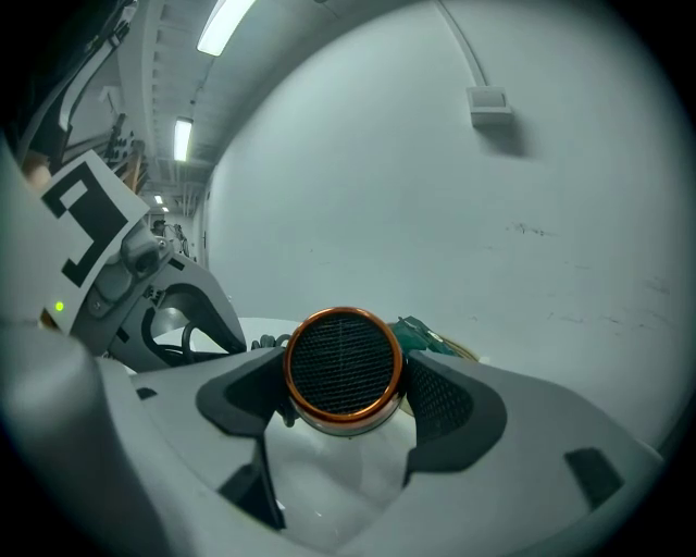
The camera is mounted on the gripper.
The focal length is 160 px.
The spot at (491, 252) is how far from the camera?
I'd say 25.2 cm.

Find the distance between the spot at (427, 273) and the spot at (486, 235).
I'd say 14.2 cm.

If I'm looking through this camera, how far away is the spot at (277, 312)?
Maybe 73.7 cm.

